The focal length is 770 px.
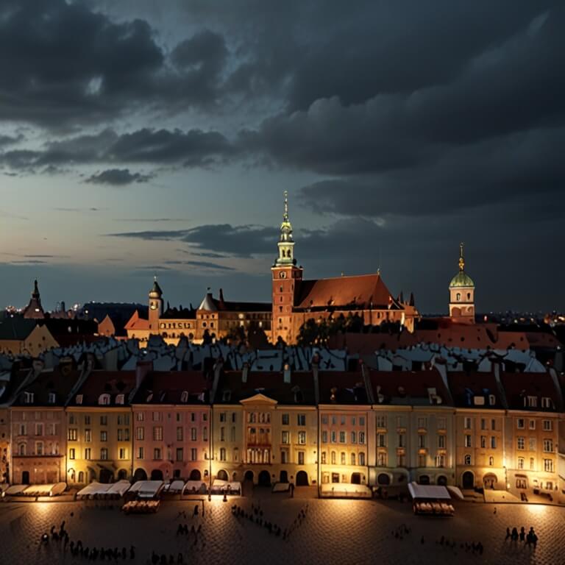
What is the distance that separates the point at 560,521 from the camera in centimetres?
5606

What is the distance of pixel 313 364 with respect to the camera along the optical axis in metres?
74.2

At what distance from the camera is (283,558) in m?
49.7

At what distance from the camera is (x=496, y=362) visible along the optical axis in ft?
238

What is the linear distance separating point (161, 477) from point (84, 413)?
344 inches

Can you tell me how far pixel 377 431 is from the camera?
65875 millimetres

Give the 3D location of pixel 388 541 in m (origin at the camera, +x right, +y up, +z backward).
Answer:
(7.14, -17.48, -52.25)

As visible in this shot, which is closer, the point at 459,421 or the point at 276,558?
the point at 276,558

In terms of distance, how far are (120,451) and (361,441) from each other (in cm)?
2103

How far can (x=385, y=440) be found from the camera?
65.7m

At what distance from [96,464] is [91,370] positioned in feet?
30.6

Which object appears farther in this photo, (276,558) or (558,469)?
(558,469)

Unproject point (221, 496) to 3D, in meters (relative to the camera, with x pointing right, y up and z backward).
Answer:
(-5.00, -17.41, -62.97)

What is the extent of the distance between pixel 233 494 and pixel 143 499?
730 centimetres

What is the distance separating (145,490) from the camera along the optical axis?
6094 cm

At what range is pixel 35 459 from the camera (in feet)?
220

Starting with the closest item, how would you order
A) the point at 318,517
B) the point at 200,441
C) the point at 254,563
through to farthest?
1. the point at 254,563
2. the point at 318,517
3. the point at 200,441

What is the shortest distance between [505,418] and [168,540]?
97.9 ft

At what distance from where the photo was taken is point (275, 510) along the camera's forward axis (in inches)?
2324

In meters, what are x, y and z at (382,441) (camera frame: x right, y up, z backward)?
(8.54, -13.49, -65.75)

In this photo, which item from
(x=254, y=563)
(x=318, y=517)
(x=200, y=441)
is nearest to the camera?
(x=254, y=563)

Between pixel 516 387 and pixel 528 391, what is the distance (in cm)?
128

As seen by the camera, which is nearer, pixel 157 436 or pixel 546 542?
pixel 546 542
